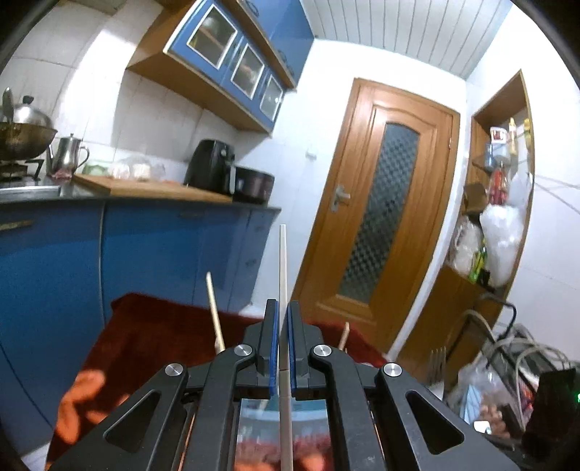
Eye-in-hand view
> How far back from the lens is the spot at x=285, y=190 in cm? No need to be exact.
155 cm
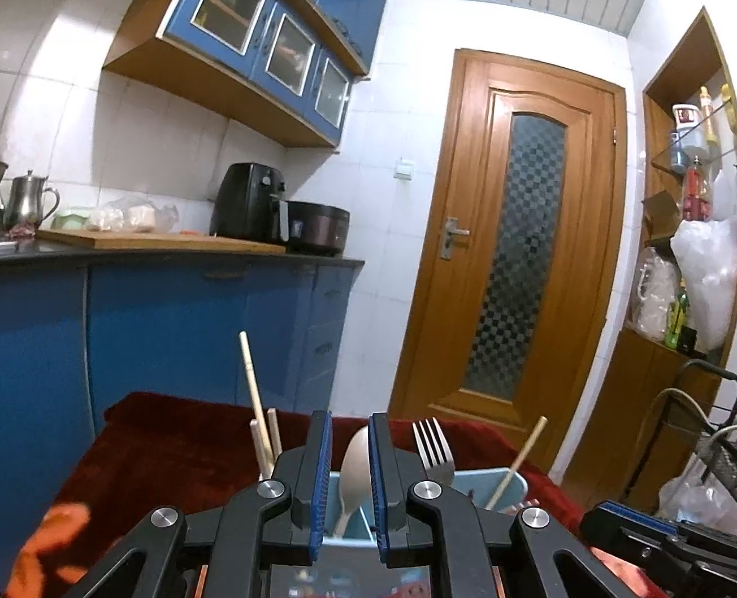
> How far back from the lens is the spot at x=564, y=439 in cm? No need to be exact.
134 cm
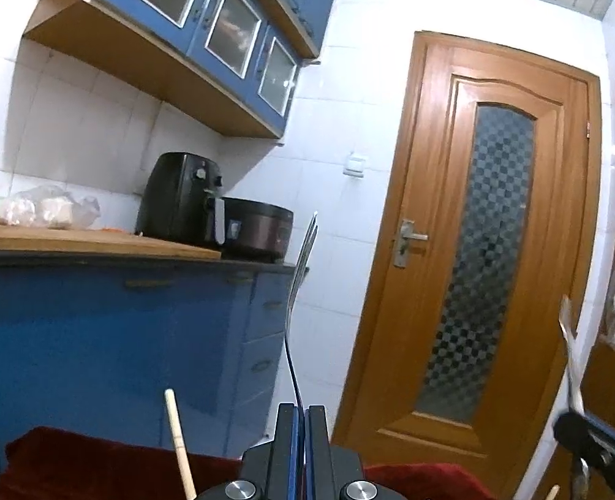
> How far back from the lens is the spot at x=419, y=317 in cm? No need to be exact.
138 cm
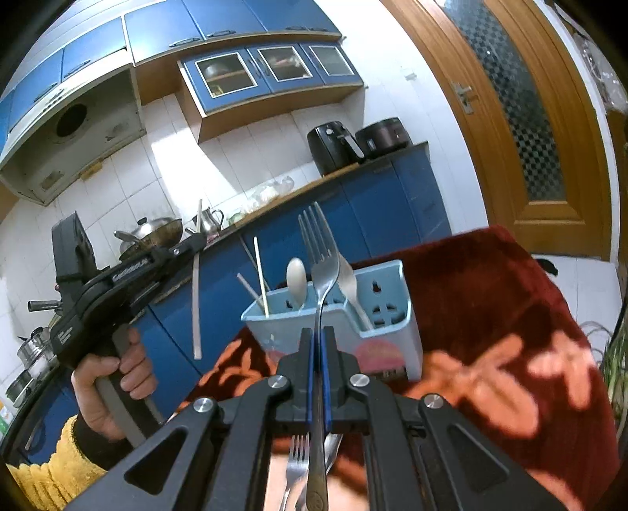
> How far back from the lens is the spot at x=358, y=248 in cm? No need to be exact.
102 cm
